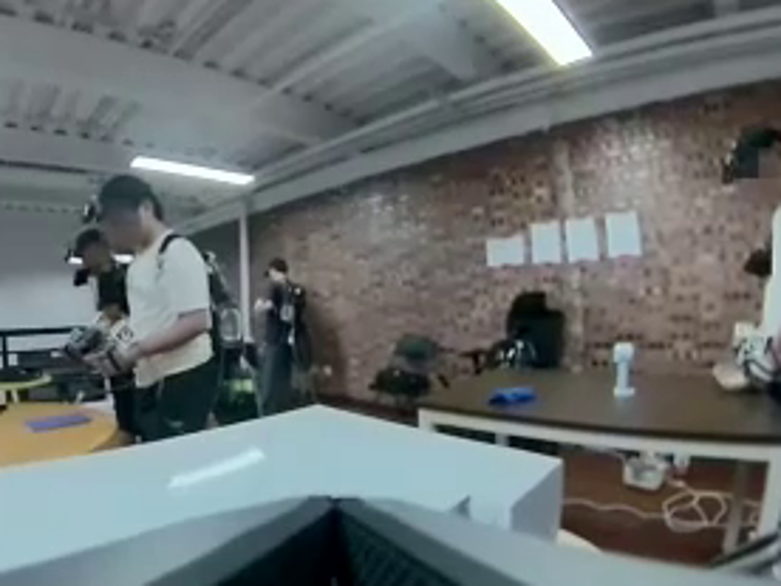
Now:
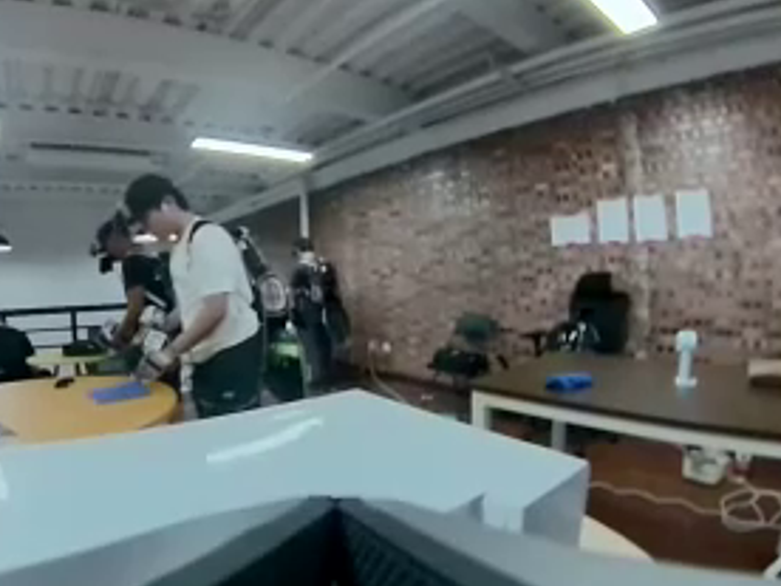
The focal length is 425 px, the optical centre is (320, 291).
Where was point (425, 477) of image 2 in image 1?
[409, 480]
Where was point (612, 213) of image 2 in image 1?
[545, 235]
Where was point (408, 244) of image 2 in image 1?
[348, 268]
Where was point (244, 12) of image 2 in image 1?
[190, 32]
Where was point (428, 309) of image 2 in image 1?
[368, 332]
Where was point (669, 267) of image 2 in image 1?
[600, 285]
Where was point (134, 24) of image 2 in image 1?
[78, 37]
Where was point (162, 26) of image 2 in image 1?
[107, 42]
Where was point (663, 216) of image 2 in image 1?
[594, 237]
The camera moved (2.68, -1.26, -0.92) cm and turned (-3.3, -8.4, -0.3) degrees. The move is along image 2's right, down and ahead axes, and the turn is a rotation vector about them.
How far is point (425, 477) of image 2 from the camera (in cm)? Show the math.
Same point in image 1: (409, 480)
Lens distortion: too large to triangulate
Depth by eye ~ 28.1 cm
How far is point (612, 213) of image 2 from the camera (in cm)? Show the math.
Same point in image 1: (545, 235)
Lens distortion: too large to triangulate
Depth by eye ~ 259.7 cm
